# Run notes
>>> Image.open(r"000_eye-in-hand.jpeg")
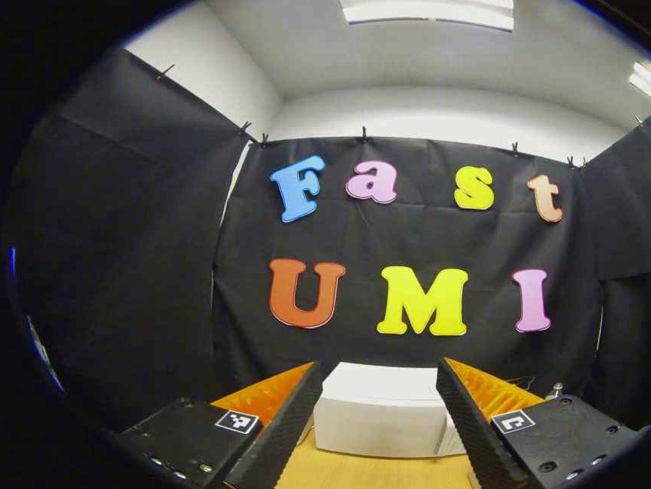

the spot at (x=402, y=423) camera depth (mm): 339
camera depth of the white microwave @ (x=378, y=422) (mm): 353
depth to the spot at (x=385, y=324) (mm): 814
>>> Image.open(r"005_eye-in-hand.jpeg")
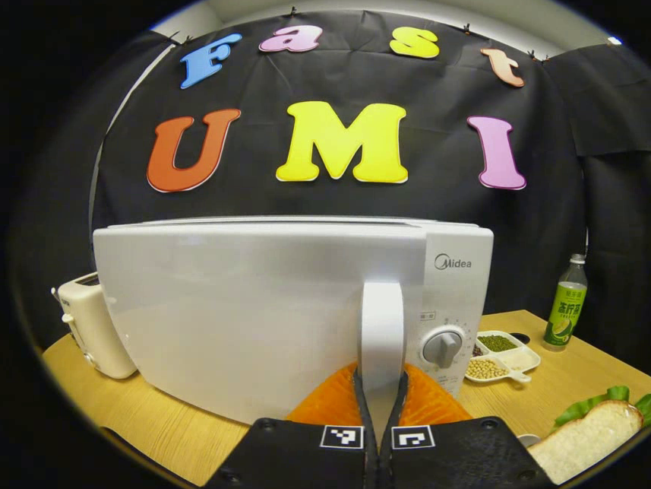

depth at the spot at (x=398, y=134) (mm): 570
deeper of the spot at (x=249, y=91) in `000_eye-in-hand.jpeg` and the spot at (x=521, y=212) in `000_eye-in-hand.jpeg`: spot at (x=249, y=91) in `000_eye-in-hand.jpeg`
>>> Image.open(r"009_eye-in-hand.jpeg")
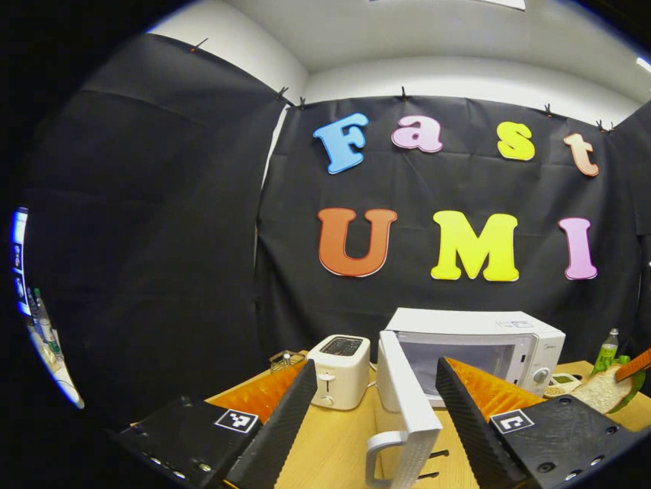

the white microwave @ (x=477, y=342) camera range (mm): 352
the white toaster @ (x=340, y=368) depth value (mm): 439
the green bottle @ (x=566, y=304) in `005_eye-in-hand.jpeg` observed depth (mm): 229
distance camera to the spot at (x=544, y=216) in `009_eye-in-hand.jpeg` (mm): 643
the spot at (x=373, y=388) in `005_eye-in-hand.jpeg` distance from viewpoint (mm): 106
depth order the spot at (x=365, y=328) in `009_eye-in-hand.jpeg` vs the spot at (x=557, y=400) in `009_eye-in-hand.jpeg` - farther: spot at (x=365, y=328) in `009_eye-in-hand.jpeg`
